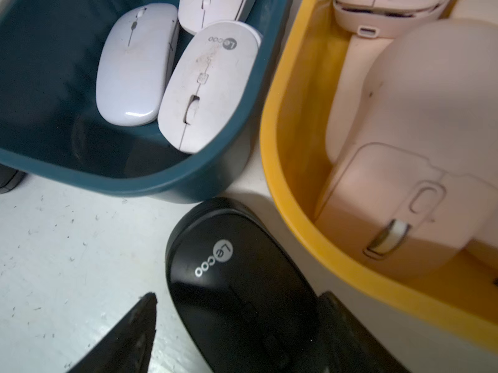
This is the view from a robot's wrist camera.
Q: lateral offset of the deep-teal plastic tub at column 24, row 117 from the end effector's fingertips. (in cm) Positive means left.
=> 13.9
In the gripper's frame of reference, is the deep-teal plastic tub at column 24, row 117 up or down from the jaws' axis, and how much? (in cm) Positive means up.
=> 6.4
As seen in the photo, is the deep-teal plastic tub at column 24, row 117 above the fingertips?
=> yes
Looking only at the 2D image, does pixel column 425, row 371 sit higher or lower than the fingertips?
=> lower
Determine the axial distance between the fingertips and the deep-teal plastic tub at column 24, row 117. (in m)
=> 0.075
